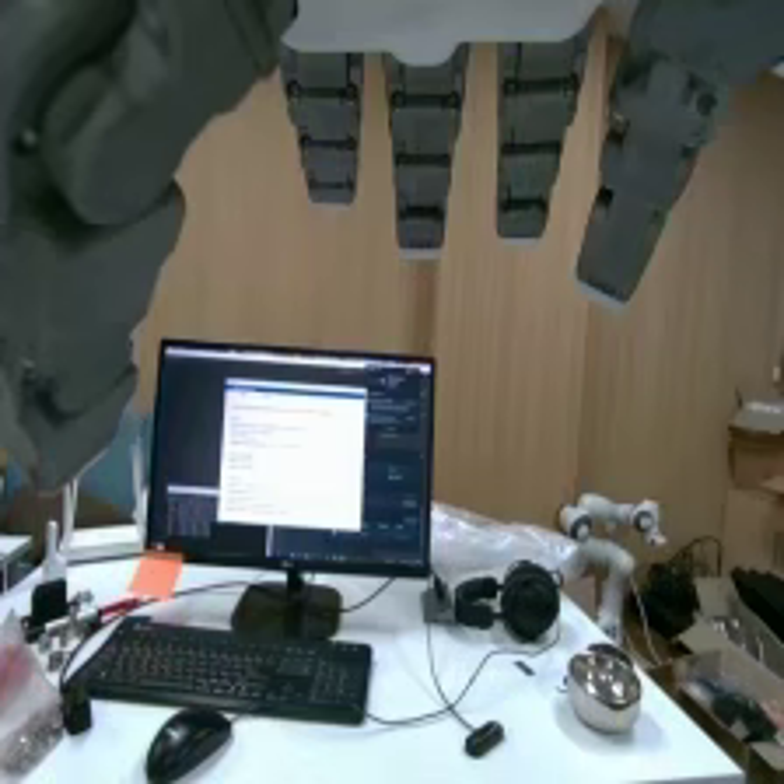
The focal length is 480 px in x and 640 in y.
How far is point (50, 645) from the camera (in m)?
0.785
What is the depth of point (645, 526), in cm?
251.9
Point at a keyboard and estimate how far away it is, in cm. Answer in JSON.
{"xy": [229, 670], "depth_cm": 74.8}
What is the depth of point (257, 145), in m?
2.483
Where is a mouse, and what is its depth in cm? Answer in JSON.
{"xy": [187, 747], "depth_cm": 59.3}
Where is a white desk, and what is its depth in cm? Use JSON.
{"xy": [411, 743], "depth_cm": 66.1}
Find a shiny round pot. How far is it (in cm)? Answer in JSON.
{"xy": [603, 691], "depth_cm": 72.1}
